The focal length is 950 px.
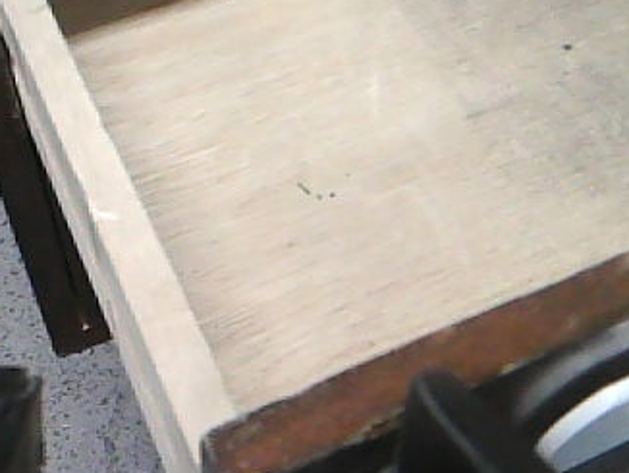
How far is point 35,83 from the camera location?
7.36 inches

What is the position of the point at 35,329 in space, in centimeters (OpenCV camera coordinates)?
(-10.4, 3.5, 35.2)

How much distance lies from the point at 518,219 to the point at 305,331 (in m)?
0.062

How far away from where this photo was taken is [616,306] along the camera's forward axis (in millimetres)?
143

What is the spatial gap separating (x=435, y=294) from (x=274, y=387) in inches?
1.76

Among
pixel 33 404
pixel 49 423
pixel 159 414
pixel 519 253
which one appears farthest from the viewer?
pixel 49 423

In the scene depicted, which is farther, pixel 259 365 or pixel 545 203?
pixel 545 203

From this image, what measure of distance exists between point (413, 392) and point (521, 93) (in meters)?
0.168

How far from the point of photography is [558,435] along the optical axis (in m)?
0.163

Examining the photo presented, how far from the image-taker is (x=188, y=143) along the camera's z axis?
0.797ft

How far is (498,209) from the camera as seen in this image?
0.796 feet

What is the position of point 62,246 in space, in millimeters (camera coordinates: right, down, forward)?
(-80, 3, 296)

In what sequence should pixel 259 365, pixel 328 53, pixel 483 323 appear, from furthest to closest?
pixel 328 53 > pixel 259 365 > pixel 483 323

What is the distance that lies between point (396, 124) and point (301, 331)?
0.215 feet

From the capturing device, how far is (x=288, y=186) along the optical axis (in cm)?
23.9

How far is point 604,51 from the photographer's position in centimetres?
27.4

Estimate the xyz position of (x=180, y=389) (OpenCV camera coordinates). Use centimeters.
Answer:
(-2.1, 2.4, 14.9)

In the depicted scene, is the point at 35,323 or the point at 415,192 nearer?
the point at 415,192

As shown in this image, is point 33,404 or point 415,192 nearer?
point 33,404

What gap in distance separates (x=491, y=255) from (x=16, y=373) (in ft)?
0.496

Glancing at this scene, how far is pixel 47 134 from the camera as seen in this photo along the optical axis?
203 mm

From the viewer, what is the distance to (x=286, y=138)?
0.247 m

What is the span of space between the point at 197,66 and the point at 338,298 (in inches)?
3.08
